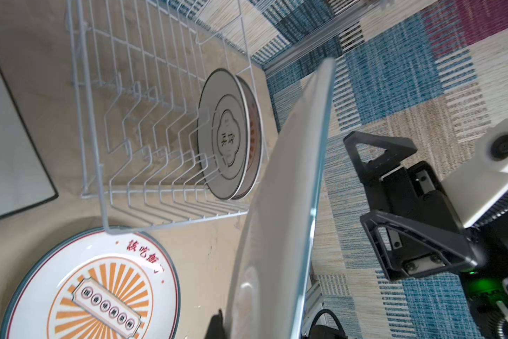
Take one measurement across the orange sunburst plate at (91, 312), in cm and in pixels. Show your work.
True size ≈ 19.5 cm
Opposite edges: (4, 316), (176, 326)
Apparent size = sqrt((176 - 4)^2 + (326 - 316)^2) = 172 px
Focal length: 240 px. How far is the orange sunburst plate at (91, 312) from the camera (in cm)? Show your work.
Distance = focal length * true size / apparent size = 240 * 19.5 / 172 = 27.2 cm
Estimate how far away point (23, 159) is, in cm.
23.5
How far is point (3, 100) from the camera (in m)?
0.234
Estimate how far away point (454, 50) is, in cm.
57.3
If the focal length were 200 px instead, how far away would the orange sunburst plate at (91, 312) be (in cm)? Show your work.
Distance = focal length * true size / apparent size = 200 * 19.5 / 172 = 22.7 cm
